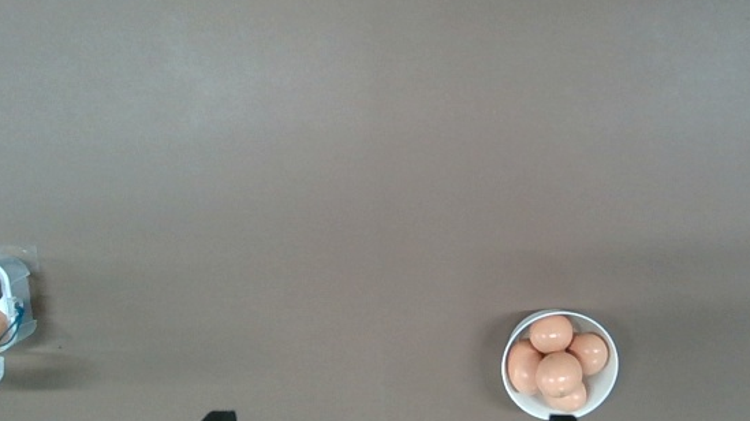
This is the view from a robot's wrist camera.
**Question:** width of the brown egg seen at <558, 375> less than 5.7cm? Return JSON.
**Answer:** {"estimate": true}

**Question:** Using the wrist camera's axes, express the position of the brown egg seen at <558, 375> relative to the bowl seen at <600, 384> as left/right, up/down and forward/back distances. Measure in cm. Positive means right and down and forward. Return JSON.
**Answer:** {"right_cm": -5.1, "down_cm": -1.9, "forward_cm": -3.3}

